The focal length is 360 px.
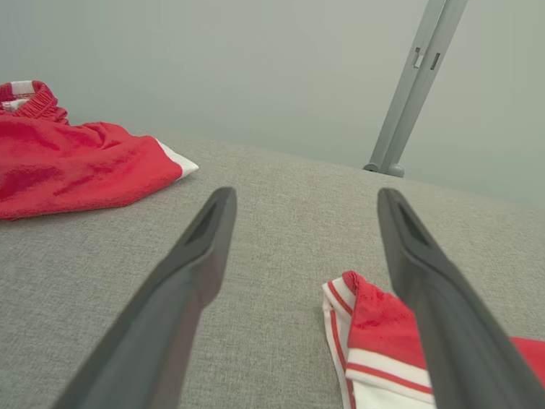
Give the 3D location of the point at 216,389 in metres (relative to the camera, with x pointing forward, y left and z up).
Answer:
(0.199, 0.030, -0.101)

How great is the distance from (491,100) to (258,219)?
522 millimetres

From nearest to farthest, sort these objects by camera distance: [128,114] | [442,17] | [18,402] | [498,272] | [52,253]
[18,402]
[52,253]
[498,272]
[442,17]
[128,114]

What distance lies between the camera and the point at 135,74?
1.986 ft

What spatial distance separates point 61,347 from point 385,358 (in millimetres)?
187

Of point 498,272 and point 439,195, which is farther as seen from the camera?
point 439,195

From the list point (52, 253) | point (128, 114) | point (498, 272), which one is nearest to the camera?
point (52, 253)

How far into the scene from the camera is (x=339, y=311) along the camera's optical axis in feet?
0.807

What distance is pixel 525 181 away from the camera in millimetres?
669

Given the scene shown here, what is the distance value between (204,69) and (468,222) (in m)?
0.468

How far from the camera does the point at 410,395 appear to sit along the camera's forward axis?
0.206 meters

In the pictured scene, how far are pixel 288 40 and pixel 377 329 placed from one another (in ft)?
1.567

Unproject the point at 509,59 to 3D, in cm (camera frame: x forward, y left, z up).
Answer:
(54.7, -40.1, 24.4)

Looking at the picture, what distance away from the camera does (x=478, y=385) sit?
5.9 centimetres

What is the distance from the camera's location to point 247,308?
9.50 inches

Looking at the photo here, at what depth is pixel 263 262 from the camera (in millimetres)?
276

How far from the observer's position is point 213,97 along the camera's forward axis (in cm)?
61.7

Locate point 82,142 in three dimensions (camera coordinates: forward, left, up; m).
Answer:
(0.308, 0.163, 0.053)

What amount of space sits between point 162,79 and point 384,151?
16.42 inches

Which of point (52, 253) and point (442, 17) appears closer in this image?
point (52, 253)

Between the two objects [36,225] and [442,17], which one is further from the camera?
[442,17]

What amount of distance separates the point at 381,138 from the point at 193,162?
1.284 feet

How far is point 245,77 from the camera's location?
593 mm
